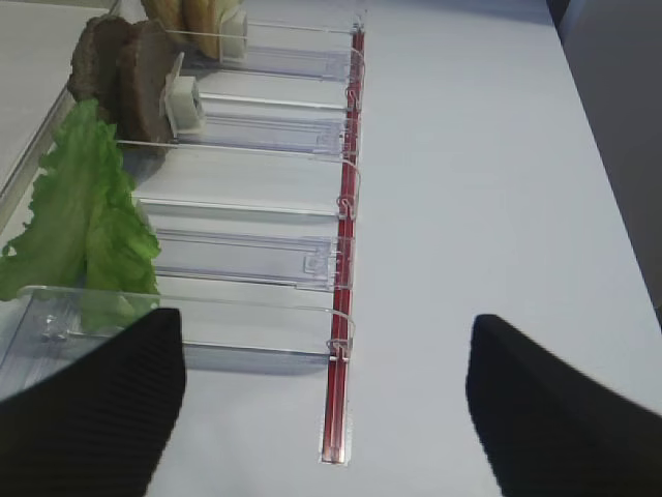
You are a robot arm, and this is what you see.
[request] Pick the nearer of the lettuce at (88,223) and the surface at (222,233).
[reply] Going with the lettuce at (88,223).
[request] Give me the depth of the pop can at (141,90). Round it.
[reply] No pop can in view, so I can't say.
